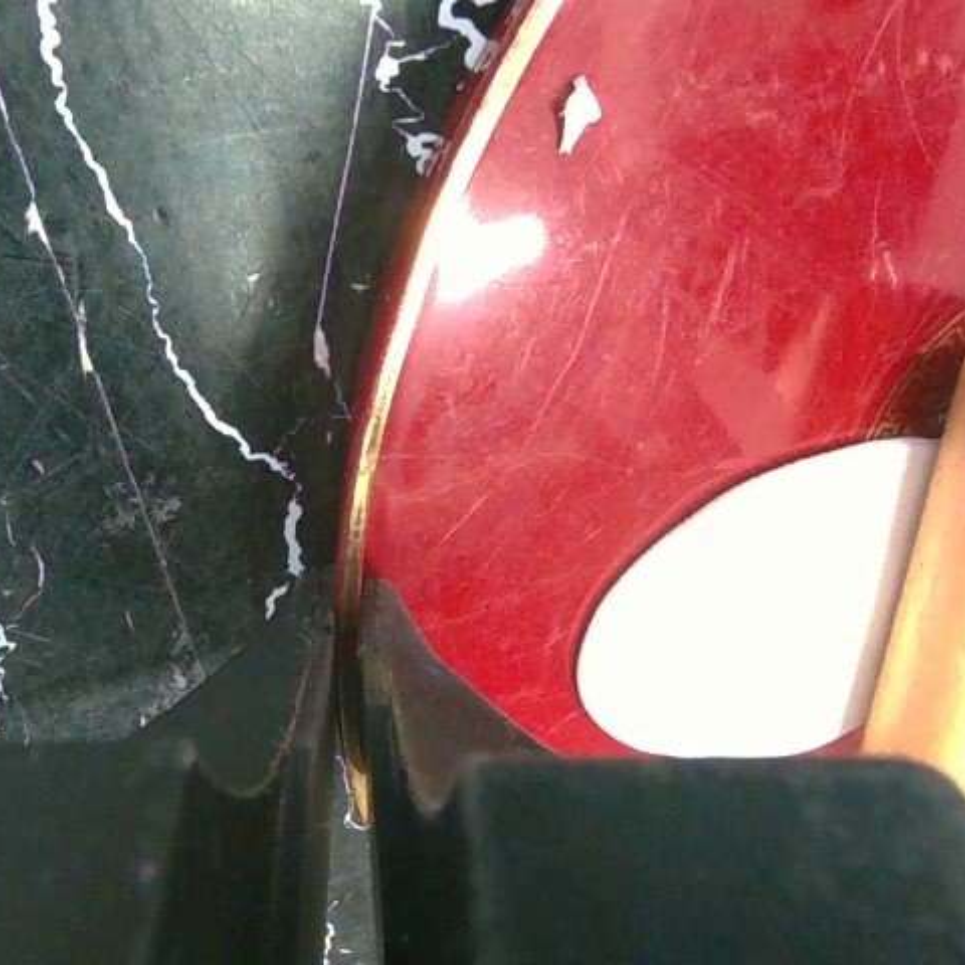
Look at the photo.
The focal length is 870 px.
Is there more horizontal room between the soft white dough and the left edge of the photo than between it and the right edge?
yes
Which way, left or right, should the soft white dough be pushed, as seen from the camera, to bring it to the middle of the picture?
left
